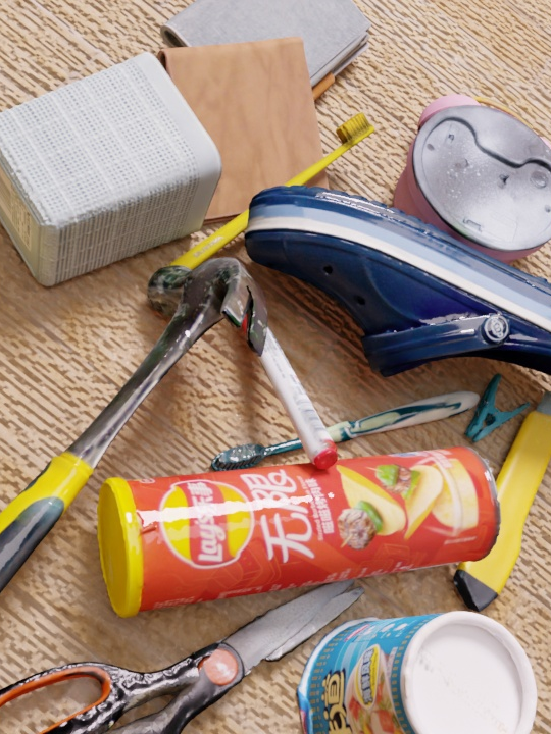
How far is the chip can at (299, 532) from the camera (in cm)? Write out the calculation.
Edge pixels: (97, 547), (500, 511)
Actual span parallel to the image plane ≈ 22.3 cm
Span in pixels = √((500 - 97)² + (547 - 511)²) = 405 px
Focal length ≈ 940 px
Distance = focal length · actual span / span in pixels = 940 · 22.3 / 405 = 51.8 cm
